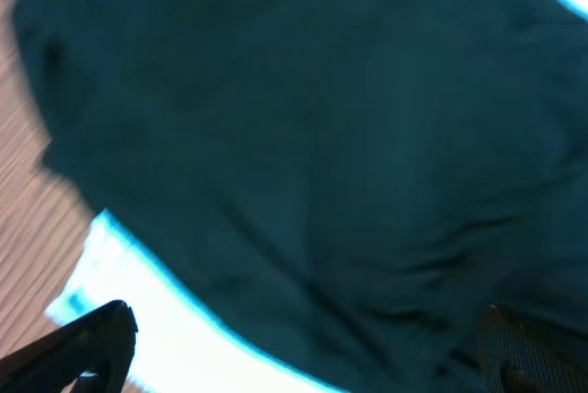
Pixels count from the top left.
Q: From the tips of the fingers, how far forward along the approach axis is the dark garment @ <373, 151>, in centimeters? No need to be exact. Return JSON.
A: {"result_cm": 15}
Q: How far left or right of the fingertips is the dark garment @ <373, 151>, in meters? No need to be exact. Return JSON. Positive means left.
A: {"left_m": -0.04}
